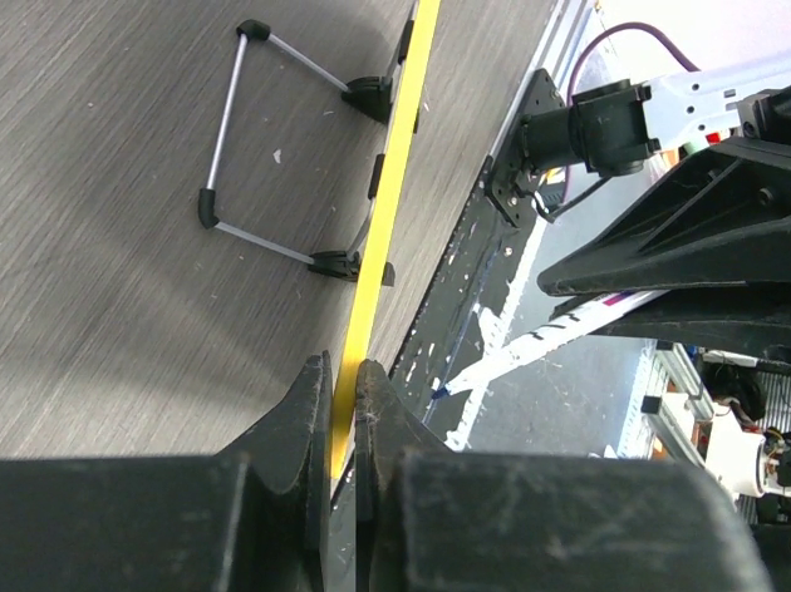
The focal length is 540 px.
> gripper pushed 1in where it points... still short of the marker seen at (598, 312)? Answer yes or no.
yes
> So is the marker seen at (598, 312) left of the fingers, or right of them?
right
